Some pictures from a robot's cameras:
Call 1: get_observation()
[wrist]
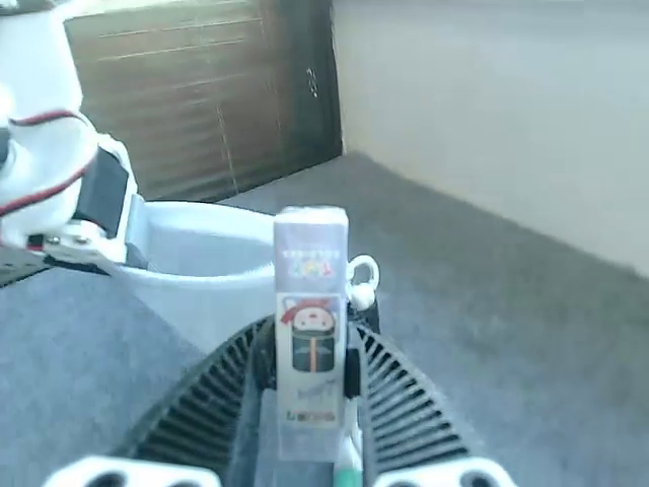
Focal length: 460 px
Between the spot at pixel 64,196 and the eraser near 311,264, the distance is 10.4 centimeters.
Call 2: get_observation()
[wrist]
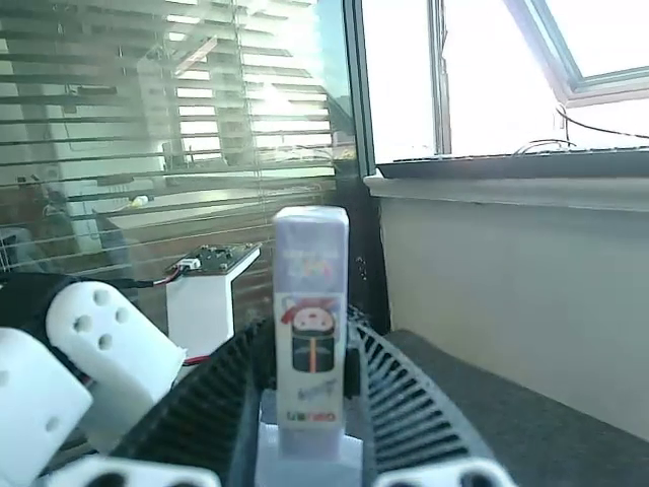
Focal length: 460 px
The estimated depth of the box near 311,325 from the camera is 10.9 centimeters.
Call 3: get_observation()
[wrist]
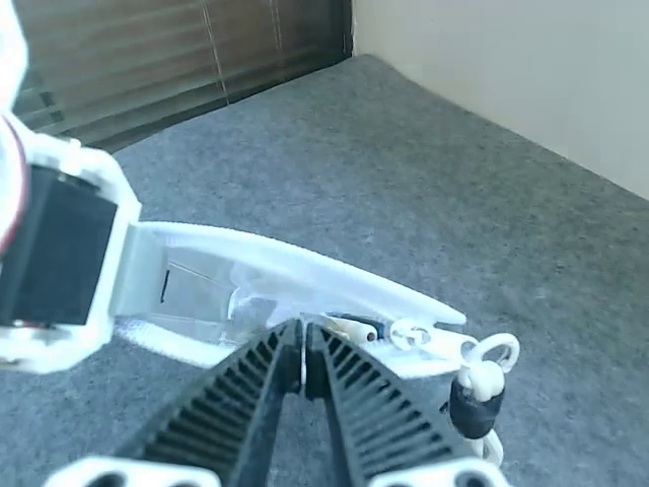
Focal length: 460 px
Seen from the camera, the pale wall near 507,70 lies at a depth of 47.7 centimeters.
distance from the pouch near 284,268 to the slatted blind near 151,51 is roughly 48.4 centimeters
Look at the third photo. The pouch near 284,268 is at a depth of 14.2 centimeters.
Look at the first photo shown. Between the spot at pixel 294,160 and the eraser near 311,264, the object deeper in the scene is the spot at pixel 294,160.
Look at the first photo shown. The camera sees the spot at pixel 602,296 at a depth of 43.5 centimeters.
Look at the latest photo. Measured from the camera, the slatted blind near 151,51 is 52.3 centimeters away.
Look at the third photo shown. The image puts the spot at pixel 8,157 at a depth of 7.9 centimeters.
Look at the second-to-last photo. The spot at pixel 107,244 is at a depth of 61.4 centimeters.
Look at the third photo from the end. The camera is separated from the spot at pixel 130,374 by 39.8 centimeters.
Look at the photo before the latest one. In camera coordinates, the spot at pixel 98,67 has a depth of 58.8 centimeters.
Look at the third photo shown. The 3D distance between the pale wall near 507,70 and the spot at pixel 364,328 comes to 42.2 centimeters.
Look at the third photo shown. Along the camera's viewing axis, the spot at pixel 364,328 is 15.0 centimeters out.
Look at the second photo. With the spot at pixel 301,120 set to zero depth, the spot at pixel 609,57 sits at 13.2 centimeters.
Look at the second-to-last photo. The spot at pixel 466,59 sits 80.6 centimeters from the camera.
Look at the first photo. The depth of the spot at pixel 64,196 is 15.8 centimeters.
